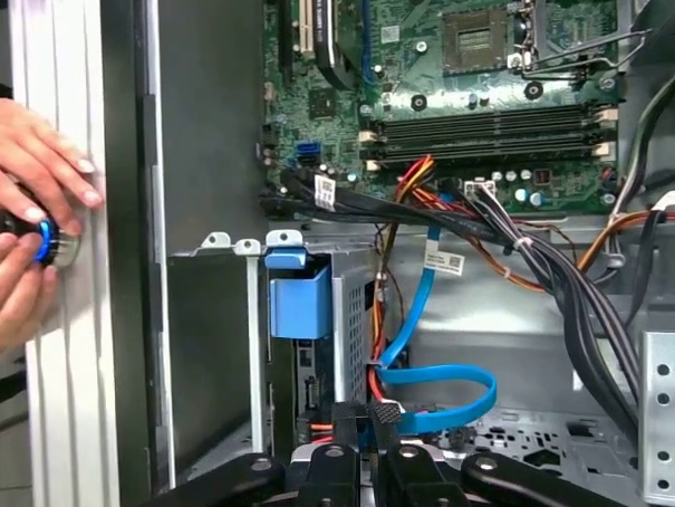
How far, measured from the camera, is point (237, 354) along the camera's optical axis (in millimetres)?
305

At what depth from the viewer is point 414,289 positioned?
0.34m

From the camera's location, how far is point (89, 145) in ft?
1.38

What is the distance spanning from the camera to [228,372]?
0.945 ft

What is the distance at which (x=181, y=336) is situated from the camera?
0.22 metres

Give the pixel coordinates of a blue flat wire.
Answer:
(489,390)

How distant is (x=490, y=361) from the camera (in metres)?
0.32

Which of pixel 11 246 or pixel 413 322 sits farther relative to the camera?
pixel 11 246

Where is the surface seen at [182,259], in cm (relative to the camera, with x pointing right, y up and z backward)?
(-7.5, -0.3, -21.4)

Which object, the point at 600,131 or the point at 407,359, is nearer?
the point at 600,131

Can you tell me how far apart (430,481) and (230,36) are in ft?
0.94

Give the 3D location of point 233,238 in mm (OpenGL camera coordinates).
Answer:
(-68, 10, -290)

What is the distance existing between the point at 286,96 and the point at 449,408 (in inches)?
10.48

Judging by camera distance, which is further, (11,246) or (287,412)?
(11,246)

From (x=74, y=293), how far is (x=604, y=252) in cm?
45.6

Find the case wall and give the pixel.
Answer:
(127,260)

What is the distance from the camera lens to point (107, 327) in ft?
1.39

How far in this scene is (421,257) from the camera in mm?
333

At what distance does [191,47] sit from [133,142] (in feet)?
0.24
